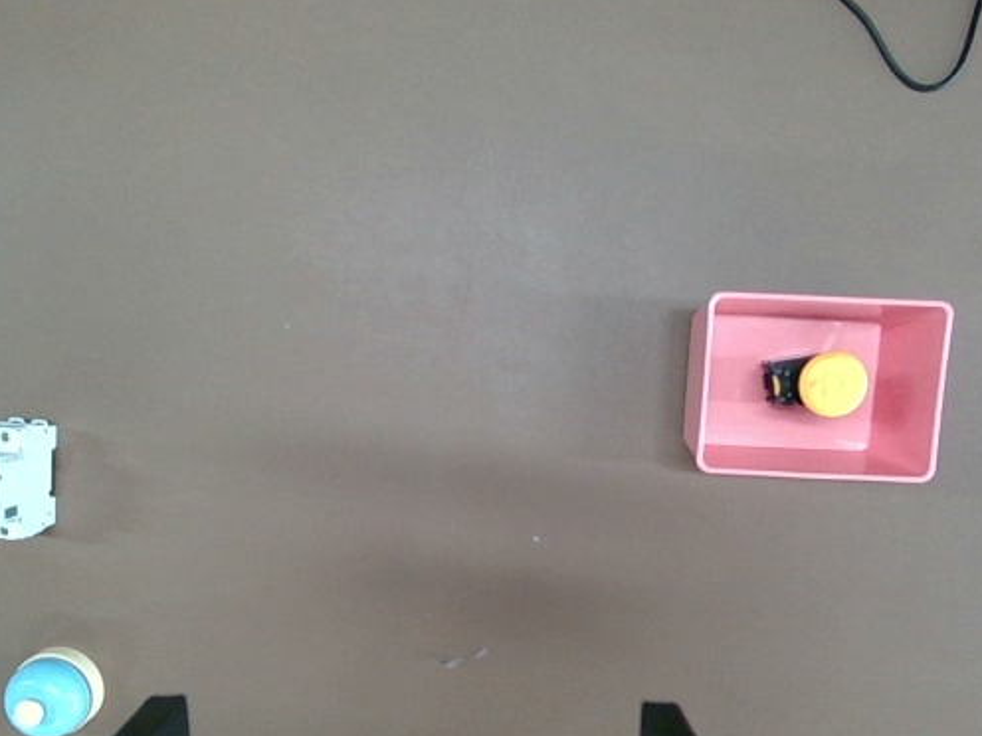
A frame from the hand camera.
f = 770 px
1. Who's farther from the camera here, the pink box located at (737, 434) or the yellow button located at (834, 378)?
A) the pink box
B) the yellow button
A)
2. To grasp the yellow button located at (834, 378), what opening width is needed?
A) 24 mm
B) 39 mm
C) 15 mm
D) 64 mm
B)
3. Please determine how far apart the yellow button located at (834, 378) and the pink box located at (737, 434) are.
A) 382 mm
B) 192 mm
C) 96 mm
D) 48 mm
C)
